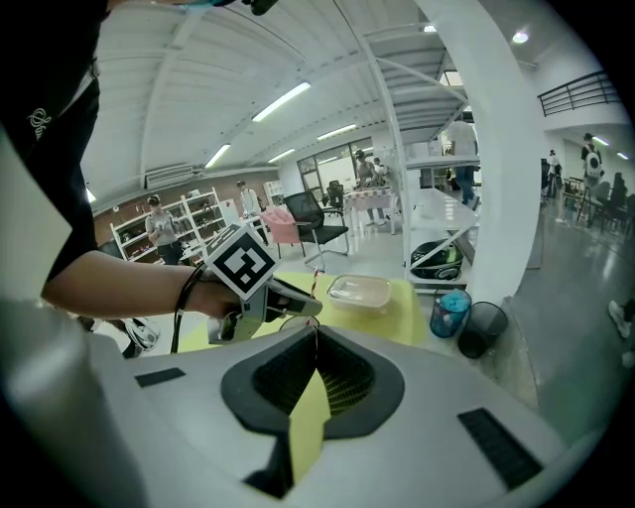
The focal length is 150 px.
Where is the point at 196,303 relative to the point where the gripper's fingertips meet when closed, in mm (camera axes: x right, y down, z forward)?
(-147, 13, 52)

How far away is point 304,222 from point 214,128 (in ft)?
10.04

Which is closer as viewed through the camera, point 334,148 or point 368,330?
point 368,330

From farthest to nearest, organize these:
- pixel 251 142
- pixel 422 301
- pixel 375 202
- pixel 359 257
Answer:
1. pixel 251 142
2. pixel 375 202
3. pixel 359 257
4. pixel 422 301

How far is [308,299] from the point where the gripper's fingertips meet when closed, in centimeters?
13.2

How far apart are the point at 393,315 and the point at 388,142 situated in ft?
19.28

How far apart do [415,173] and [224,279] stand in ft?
19.10

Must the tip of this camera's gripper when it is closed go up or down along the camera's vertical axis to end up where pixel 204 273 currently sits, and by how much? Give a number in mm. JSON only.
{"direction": "up", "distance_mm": 27}

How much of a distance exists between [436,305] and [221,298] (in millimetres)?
1082

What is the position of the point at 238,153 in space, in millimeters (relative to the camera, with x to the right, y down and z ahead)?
(-2508, -3192, 4004)

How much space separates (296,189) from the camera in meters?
5.91

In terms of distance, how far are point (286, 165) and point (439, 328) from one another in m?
6.65

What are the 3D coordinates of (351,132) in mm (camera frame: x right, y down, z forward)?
(1245, -4232, 4399)

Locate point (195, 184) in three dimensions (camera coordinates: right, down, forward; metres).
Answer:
(-3.855, -2.183, 3.792)

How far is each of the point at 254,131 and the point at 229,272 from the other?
4.50 m

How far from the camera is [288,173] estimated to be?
570.6 cm

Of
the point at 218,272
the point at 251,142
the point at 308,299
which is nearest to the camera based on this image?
the point at 218,272

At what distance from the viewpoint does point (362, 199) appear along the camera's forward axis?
241.2cm

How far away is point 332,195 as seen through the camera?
182.46 inches

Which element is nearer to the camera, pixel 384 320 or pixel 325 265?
pixel 384 320

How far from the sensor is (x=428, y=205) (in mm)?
1228

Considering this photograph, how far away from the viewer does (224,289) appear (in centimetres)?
17.0

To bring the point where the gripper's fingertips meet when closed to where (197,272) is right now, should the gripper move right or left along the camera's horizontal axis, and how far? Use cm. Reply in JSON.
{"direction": "left", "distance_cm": 13.6}

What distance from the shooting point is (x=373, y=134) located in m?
4.20

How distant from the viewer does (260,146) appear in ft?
13.55

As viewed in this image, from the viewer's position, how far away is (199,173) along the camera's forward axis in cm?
362.9

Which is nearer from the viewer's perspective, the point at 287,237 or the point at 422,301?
the point at 422,301
